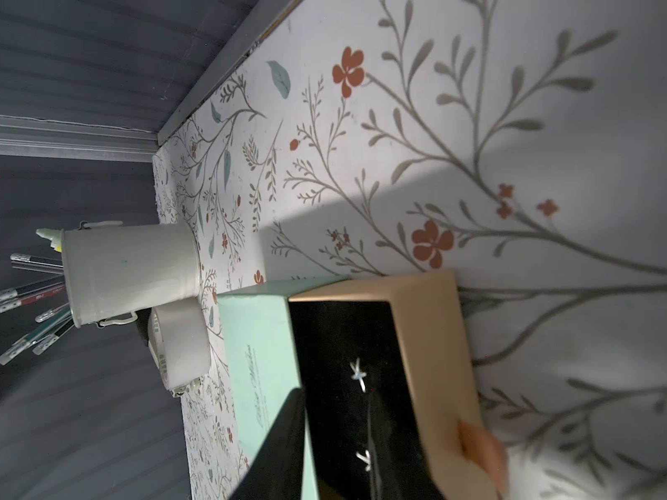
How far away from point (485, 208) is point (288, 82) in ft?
0.40

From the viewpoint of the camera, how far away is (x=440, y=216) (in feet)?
0.30

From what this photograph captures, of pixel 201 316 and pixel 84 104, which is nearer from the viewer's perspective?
pixel 201 316

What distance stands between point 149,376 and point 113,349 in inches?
3.44

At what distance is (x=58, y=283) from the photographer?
254 mm

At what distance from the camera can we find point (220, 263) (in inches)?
10.78

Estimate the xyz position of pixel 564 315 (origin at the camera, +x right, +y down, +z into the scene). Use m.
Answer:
(0.059, 0.015, 0.070)

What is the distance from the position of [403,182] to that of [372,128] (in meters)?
0.03

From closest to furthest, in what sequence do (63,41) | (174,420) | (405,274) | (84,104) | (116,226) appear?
1. (405,274)
2. (63,41)
3. (116,226)
4. (84,104)
5. (174,420)

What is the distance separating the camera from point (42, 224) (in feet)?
1.53

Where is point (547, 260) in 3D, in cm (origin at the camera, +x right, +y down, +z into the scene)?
(5.5, 0.2, 7.1)

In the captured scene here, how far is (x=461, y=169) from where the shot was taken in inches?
3.37

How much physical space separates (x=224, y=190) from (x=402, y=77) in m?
0.19

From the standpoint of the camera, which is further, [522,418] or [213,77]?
[213,77]

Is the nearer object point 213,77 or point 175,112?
point 213,77

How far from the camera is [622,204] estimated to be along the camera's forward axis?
60 mm

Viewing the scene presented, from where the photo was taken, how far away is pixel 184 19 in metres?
0.22

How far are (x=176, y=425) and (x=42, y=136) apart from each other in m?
0.57

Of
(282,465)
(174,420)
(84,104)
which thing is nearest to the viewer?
(282,465)

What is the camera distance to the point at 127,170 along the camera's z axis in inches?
20.81

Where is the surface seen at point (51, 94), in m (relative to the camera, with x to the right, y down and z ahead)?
(-0.341, -0.176, 0.341)

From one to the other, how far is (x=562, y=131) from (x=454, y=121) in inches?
1.11

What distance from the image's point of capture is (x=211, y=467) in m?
0.42
